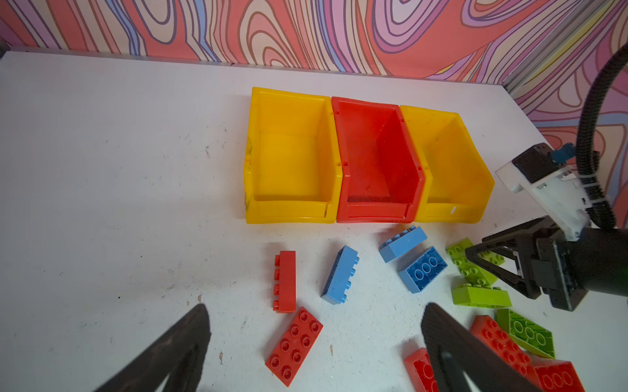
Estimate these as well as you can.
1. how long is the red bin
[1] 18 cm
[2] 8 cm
[1]
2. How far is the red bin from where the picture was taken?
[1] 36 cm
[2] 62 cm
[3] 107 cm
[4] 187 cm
[1]
